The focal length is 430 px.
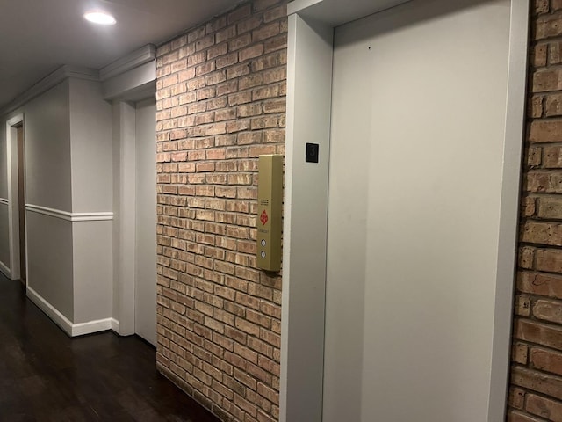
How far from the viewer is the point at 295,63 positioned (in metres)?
1.98

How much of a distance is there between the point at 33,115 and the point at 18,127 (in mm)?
1243

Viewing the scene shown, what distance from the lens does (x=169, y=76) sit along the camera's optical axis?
292 cm

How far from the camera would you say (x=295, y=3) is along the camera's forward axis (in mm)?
1960

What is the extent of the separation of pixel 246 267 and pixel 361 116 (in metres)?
0.98

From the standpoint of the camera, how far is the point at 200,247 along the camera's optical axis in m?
2.69

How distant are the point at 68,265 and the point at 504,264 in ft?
12.2

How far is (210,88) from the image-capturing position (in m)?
2.55

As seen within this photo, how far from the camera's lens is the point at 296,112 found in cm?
199

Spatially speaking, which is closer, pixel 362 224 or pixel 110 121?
pixel 362 224

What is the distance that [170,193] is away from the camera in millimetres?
2977

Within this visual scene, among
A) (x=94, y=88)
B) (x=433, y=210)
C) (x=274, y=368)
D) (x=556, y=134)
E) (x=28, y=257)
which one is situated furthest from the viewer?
(x=28, y=257)

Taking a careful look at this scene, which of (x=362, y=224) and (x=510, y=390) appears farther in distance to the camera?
(x=362, y=224)

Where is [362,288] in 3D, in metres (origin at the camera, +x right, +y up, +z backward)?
(0.38, -0.36, -2.02)

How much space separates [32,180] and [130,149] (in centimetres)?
174

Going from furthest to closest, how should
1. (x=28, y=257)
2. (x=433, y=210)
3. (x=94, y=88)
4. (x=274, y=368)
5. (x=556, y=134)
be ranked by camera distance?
(x=28, y=257)
(x=94, y=88)
(x=274, y=368)
(x=433, y=210)
(x=556, y=134)

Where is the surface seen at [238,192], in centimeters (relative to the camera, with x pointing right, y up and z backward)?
(-23, 10, -236)

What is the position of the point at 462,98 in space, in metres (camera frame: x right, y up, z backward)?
(0.68, 0.42, -1.63)

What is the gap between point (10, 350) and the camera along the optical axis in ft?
11.7

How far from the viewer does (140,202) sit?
152 inches

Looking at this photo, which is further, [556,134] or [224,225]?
[224,225]

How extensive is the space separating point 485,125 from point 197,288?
6.25 feet

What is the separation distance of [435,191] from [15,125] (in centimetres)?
572
